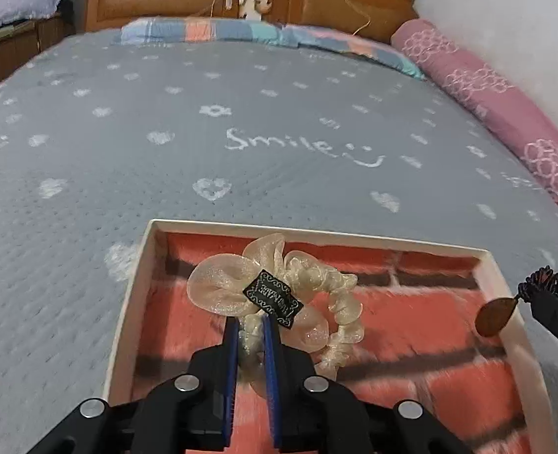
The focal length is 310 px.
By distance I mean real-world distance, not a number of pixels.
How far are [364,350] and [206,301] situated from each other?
5.28 inches

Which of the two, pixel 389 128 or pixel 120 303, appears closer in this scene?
pixel 120 303

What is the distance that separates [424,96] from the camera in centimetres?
89.0

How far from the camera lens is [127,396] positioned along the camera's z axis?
0.143m

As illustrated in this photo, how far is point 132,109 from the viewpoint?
0.444 meters

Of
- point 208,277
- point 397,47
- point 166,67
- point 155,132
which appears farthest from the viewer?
point 397,47

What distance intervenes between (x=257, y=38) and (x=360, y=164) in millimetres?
872

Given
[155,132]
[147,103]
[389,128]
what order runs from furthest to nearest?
[389,128] → [147,103] → [155,132]

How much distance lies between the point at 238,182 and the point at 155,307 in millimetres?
172

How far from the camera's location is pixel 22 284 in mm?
183

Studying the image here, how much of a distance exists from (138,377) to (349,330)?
13.0cm

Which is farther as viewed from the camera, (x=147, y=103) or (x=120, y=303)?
(x=147, y=103)

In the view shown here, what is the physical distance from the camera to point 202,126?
42.1 cm

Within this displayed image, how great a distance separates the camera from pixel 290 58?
0.888 metres

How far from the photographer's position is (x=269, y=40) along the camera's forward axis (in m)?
1.007

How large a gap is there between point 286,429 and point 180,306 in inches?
6.34

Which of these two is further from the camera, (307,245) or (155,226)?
(307,245)

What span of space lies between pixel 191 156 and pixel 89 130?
0.611 feet

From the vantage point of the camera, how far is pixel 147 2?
1070 millimetres

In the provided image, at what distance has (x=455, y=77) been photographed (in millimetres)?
984

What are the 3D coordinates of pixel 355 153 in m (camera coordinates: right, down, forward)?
(0.115, -0.111, 0.440)

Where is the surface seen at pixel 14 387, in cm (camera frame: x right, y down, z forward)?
(-17.6, 10.6, 12.5)

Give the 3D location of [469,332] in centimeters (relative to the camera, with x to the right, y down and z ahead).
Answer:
(18.0, 9.3, 23.2)
